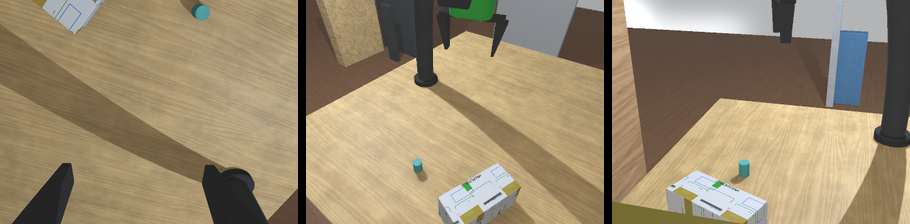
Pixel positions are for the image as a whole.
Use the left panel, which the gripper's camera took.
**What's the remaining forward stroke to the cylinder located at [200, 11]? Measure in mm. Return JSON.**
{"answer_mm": 276}

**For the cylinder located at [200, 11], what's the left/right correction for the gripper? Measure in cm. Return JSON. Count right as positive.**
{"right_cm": 9.2}

